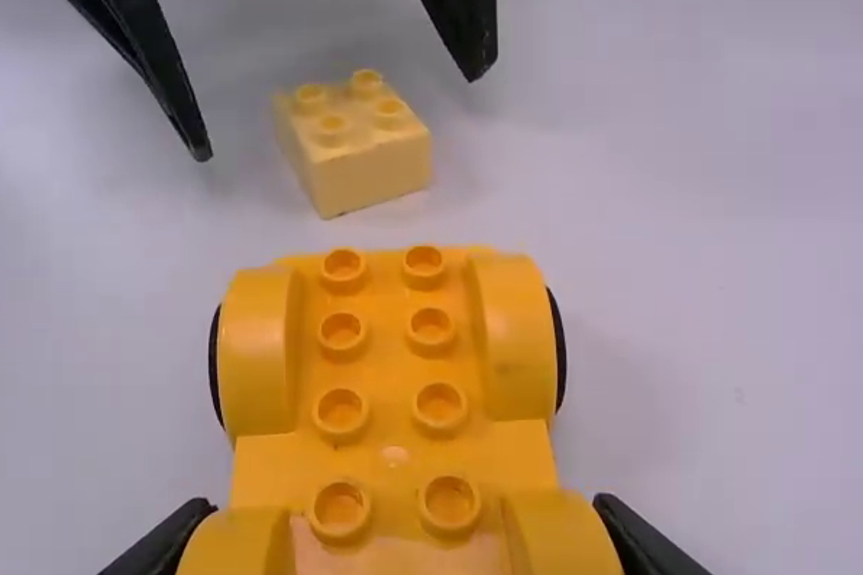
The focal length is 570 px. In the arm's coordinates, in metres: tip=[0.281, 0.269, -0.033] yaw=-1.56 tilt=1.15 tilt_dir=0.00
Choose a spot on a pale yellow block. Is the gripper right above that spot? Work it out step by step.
Pale yellow block: pixel (356, 158)
Going straight down, the gripper lands at: (405, 530)
Error right in the image: about -0.011 m
Error up in the image: about 0.090 m
Image right, in the arm's axes = (cos(yaw), sin(yaw)) = (cos(-1.56), sin(-1.56)) = (0.011, -1.000)
Image up, in the arm's axes = (-sin(yaw), cos(yaw)) = (1.000, 0.011)
Move = error right * image right + error up * image up = -0.011 * (0.011, -1.000) + 0.090 * (1.000, 0.011) = (0.090, 0.012) m
New position = tip + move = (0.281, 0.269) + (0.090, 0.012) = (0.371, 0.281) m
Distance to move = sqrt(0.090^2 + 0.012^2) = 0.091 m
Lined up (within 0.02 m)? 0.091 >= 0.02, so no
